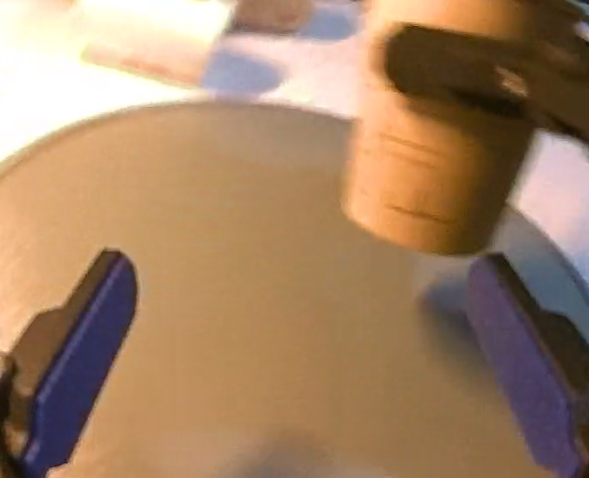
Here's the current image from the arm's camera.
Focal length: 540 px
Measure the straight-line distance from pixel (431, 319) to pixel (421, 335). Measure in m.
=> 0.011 m.
How far off is pixel (297, 119) from whoever took this picture?
A: 0.299 m
B: 0.532 m
=> A
So how far away from us is pixel (421, 335) in this picture?
A: 0.428 m
B: 0.212 m
C: 0.862 m
=> B
How far is pixel (32, 182) from me, looking through this camera?
A: 0.204 m
B: 0.371 m
=> A
need distance pixel (36, 125) to pixel (304, 89)
A: 0.017 m
B: 0.171 m
C: 0.037 m
D: 0.079 m
=> B
I'd like the distance from the camera to pixel (304, 89).
A: 1.455 m
B: 0.333 m
C: 0.696 m
D: 3.043 m
=> B
Work out how far pixel (536, 103) is from the camera's viewpoint.
A: 0.105 m
B: 0.161 m
C: 0.245 m
D: 0.373 m
=> A
What's the distance from my viewpoint to pixel (36, 125)?
A: 0.234 m
B: 0.116 m
=> A
